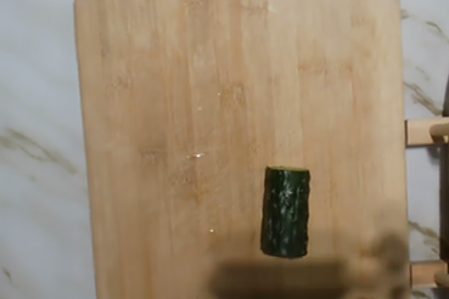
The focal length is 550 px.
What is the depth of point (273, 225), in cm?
38.2
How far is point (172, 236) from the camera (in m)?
0.406
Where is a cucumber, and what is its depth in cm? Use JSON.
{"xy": [287, 180], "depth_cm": 37.9}
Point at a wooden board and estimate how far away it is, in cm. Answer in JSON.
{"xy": [241, 80], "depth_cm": 40.2}
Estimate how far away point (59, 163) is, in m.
0.413
